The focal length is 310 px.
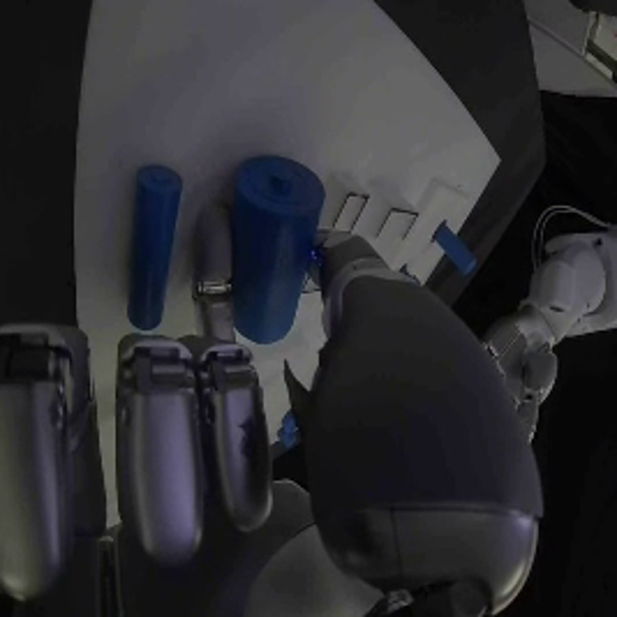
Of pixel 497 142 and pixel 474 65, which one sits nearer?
pixel 474 65

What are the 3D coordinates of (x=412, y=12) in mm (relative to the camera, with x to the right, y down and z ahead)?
(45, -96, 103)

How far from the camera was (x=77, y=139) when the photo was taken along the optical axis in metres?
0.059

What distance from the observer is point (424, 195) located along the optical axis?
0.695ft

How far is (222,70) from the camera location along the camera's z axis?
2.90 inches

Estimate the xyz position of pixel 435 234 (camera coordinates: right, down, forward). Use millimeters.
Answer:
(116, -53, 268)

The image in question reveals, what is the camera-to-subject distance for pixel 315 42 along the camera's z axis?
0.283 feet

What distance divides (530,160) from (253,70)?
0.542 meters

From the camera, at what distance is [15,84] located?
42 millimetres

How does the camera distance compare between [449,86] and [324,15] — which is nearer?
[324,15]

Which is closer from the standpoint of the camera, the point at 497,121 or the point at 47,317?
the point at 47,317

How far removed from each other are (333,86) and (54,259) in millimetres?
106

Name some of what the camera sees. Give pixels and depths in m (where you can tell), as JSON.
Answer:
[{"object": "thick blue cylinder", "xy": [273, 246]}, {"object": "thin blue rod", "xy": [151, 241], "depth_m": 0.081}]

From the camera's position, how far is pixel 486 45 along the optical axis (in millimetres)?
153

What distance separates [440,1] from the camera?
4.22 inches

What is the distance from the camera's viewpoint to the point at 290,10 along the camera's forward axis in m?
0.074

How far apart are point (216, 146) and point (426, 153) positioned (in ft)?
0.463

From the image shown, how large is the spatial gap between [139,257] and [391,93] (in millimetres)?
116
